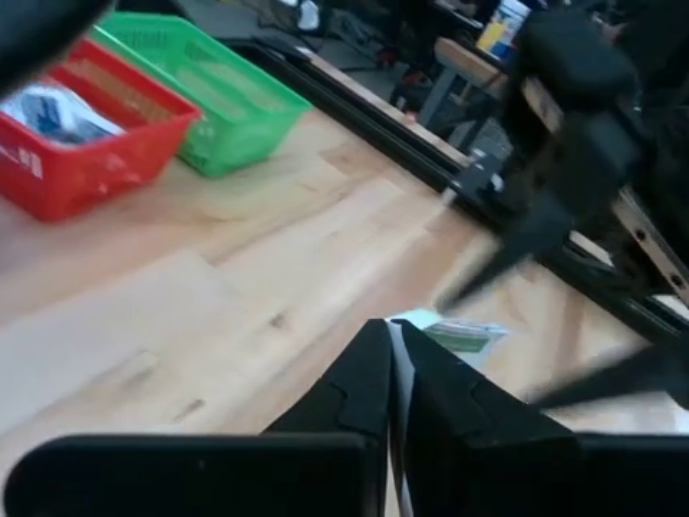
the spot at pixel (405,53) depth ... 376 centimetres.
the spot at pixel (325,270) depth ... 33 centimetres.
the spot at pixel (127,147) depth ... 25 centimetres.
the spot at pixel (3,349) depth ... 19 centimetres.
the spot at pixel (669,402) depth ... 40 centimetres.
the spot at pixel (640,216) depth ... 17 centimetres.
